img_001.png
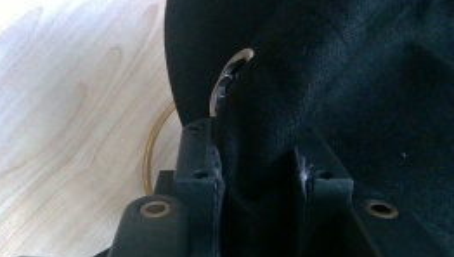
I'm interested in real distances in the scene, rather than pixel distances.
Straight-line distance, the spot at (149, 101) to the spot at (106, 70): 44 mm.
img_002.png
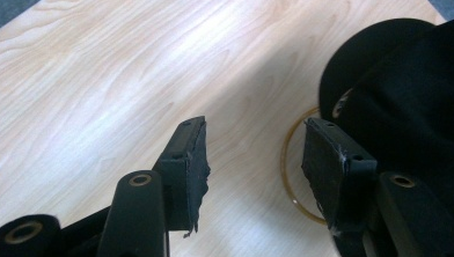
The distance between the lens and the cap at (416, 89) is 148 mm.
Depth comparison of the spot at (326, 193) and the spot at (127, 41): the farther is the spot at (127, 41).
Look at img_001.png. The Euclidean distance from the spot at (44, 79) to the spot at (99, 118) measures 52 mm.
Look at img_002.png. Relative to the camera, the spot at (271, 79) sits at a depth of 325 mm.
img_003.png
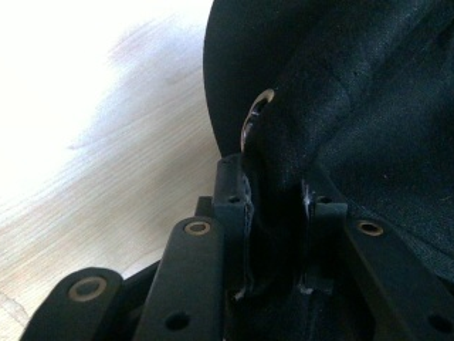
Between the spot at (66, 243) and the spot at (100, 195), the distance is 43 mm.
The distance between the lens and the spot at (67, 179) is 234 mm.
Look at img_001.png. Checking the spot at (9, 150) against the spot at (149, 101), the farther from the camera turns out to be the spot at (149, 101).
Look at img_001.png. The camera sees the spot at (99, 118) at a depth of 306 mm.
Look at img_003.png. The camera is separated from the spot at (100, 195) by 239 mm.
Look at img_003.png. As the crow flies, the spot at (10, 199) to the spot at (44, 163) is 33 mm.
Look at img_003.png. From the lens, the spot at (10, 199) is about 224 mm away.
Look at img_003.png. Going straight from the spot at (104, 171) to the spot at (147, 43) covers 108 mm.
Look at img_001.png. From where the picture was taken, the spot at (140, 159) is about 318 mm away.
